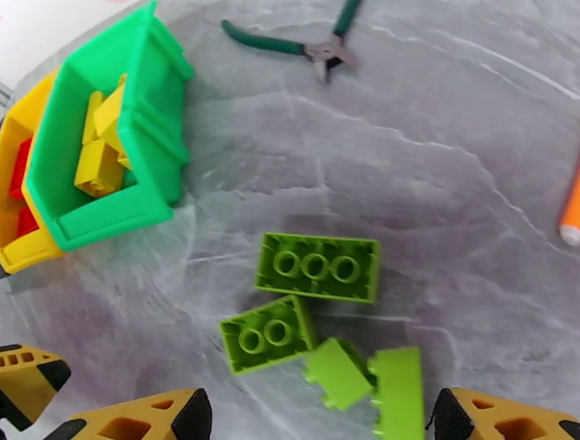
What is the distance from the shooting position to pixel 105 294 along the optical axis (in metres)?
0.263

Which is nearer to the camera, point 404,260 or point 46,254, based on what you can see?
point 404,260

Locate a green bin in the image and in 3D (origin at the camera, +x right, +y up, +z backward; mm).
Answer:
[110,222], at (-126, -1, -233)

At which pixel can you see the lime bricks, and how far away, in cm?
(314, 270), 19.2 cm

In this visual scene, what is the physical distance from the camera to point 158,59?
25.3 cm

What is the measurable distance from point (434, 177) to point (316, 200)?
7.2 cm

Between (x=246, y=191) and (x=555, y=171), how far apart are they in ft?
0.655

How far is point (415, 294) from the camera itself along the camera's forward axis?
0.186 m

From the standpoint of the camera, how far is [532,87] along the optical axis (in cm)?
19.4

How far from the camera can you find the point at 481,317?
16.9 cm

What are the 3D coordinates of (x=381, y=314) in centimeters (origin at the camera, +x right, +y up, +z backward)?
(4.9, -5.1, -18.9)

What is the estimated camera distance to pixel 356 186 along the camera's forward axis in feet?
0.711

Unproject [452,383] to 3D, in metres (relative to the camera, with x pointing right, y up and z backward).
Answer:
(0.084, -0.086, -0.164)

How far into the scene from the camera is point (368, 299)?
0.173m

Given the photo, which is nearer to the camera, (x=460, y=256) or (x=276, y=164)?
(x=460, y=256)

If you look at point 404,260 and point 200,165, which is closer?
point 404,260

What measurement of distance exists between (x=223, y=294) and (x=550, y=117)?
0.243 m

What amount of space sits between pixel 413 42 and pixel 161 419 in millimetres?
271

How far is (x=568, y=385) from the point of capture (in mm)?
137
